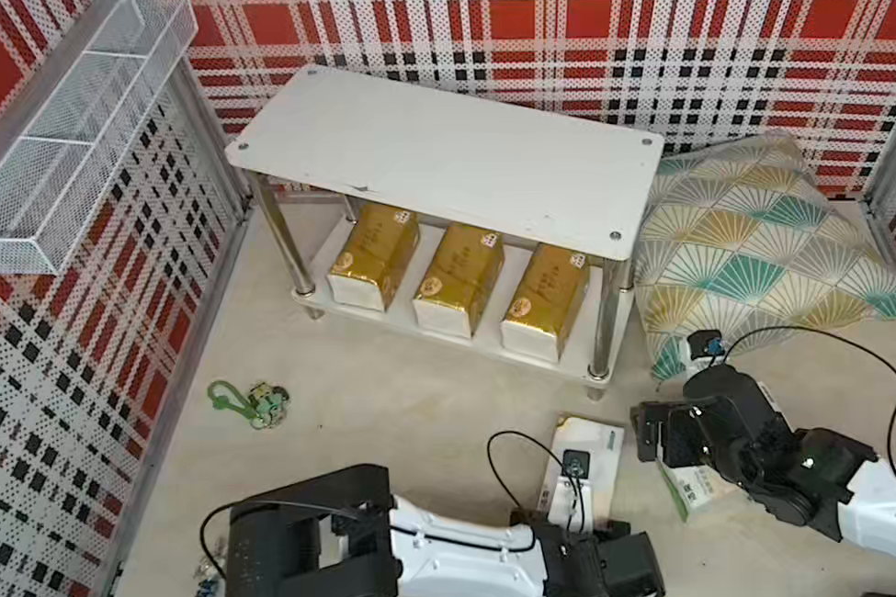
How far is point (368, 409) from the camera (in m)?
0.974
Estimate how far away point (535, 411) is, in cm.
95.8
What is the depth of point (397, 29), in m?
1.025
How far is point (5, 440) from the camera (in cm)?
72.8
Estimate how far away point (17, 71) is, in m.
0.754
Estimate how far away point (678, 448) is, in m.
0.732
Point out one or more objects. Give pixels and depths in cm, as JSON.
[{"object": "small blue sensor module", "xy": [208, 568], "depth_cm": 47.9}, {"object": "white two-tier shelf", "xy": [505, 232], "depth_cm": 74.3}, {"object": "green figure keychain", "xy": [265, 406], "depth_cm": 95.4}, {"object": "white wire mesh basket", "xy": [28, 219], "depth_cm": 69.4}, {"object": "green gold patterned cushion", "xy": [742, 238], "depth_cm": 95.3}]
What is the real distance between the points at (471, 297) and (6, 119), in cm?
56.5
